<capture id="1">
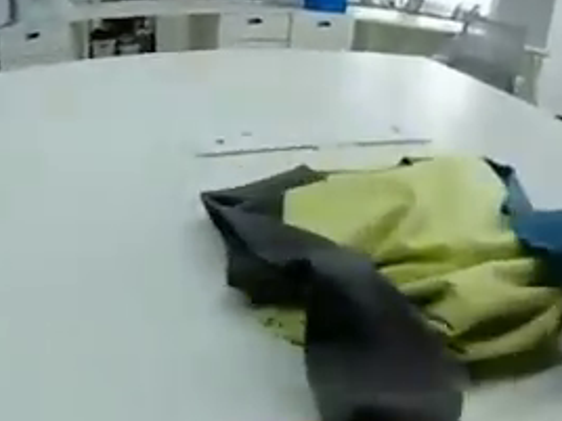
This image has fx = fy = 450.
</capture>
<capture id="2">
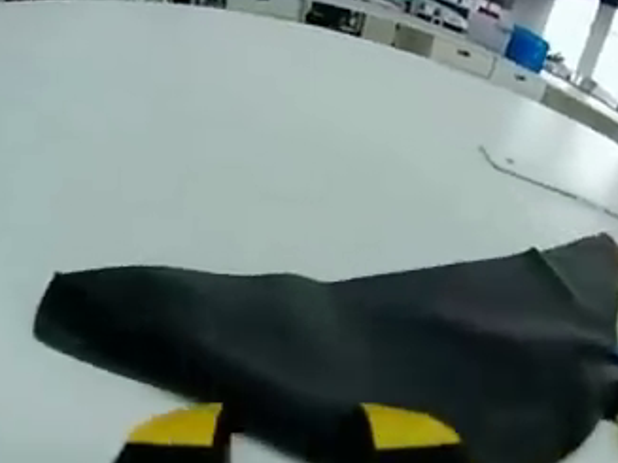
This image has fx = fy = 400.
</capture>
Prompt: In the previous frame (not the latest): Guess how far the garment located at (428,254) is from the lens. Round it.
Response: approx. 25 cm

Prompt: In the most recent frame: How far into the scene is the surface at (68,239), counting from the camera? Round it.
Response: approx. 17 cm

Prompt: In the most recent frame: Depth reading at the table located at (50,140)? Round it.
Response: approx. 24 cm

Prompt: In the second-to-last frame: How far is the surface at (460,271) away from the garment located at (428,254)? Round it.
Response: approx. 2 cm

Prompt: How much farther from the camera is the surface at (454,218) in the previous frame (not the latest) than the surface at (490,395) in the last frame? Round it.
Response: 11 cm

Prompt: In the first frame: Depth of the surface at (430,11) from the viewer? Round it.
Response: approx. 444 cm

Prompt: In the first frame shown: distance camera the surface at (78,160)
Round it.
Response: approx. 43 cm

